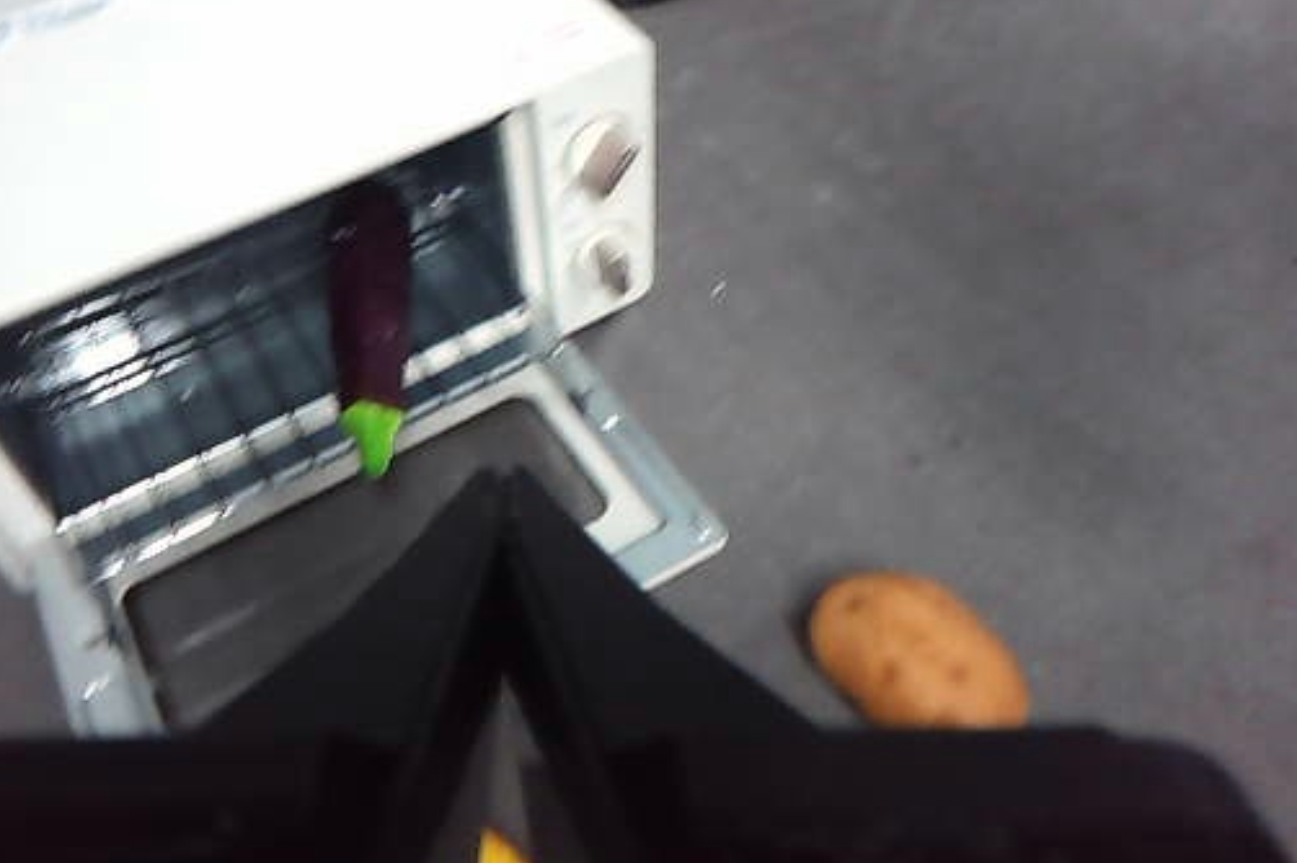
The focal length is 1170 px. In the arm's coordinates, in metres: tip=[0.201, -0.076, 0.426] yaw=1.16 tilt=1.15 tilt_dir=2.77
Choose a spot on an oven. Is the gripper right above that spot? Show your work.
Oven: pixel (210, 102)
Going straight down, the gripper lands: below the picture
Error right in the picture ≈ -0.150 m
Error up in the picture ≈ 0.362 m
Picture right, in the arm's axes = (cos(yaw), sin(yaw)) = (cos(1.16), sin(1.16)) = (0.399, 0.917)
Picture up, in the arm's axes = (-sin(yaw), cos(yaw)) = (-0.917, 0.399)
Move = error right * picture right + error up * picture up = -0.150 * (0.399, 0.917) + 0.362 * (-0.917, 0.399) = (-0.392, 0.007) m
New position = tip + move = (0.201, -0.076) + (-0.392, 0.007) = (-0.191, -0.069) m
Length of the move = sqrt((-0.392)^2 + 0.007^2) = 0.392 m
Lined up (within 0.02 m)? 0.392 >= 0.02, so no
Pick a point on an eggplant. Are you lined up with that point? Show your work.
Eggplant: pixel (370, 298)
Going straight down, the gripper lands: below the picture
Error right in the picture ≈ -0.092 m
Error up in the picture ≈ 0.327 m
Picture right, in the arm's axes = (cos(yaw), sin(yaw)) = (cos(1.16), sin(1.16)) = (0.399, 0.917)
Picture up, in the arm's axes = (-sin(yaw), cos(yaw)) = (-0.917, 0.399)
Move = error right * picture right + error up * picture up = -0.092 * (0.399, 0.917) + 0.327 * (-0.917, 0.399) = (-0.337, 0.046) m
New position = tip + move = (0.201, -0.076) + (-0.337, 0.046) = (-0.136, -0.030) m
Length of the move = sqrt((-0.337)^2 + 0.046^2) = 0.340 m
Lined up (within 0.02 m)? 0.340 >= 0.02, so no
